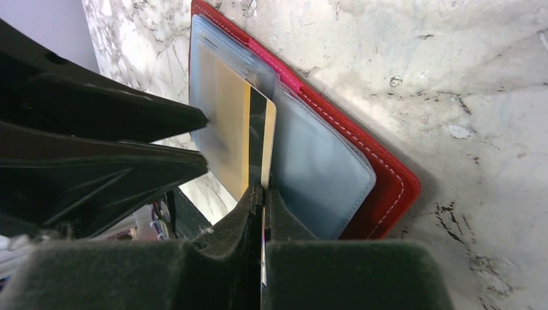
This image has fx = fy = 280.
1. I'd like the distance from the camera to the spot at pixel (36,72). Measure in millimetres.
129 mm
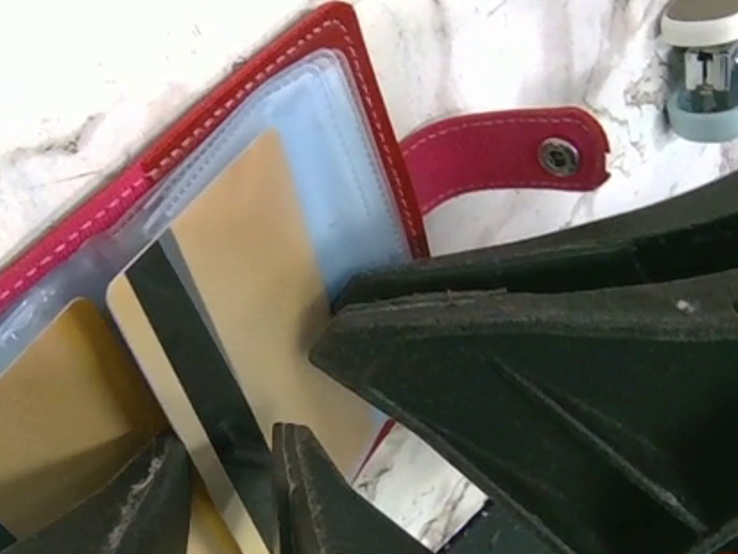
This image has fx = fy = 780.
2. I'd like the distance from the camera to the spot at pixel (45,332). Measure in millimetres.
122 mm
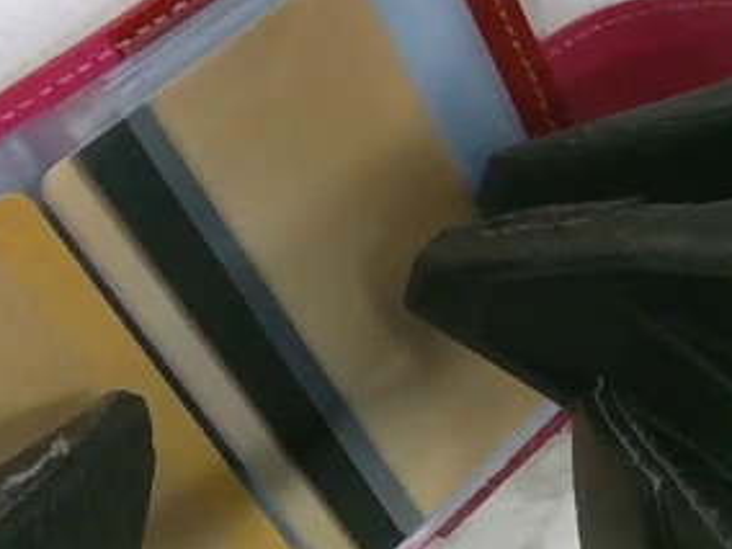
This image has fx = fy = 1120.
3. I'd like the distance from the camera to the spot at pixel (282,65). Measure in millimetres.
157 mm
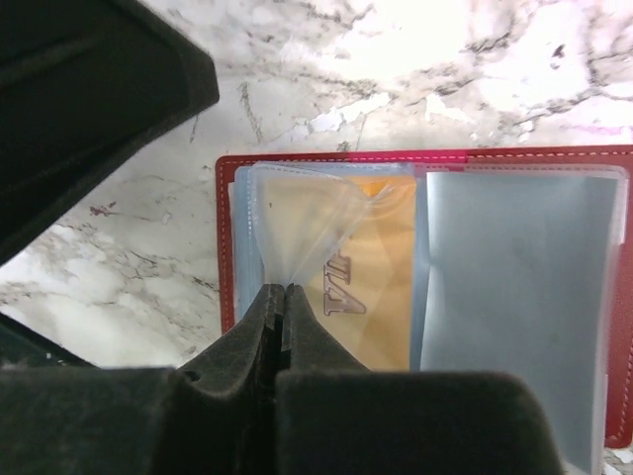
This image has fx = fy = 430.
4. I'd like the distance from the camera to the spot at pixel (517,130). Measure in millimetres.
164 mm
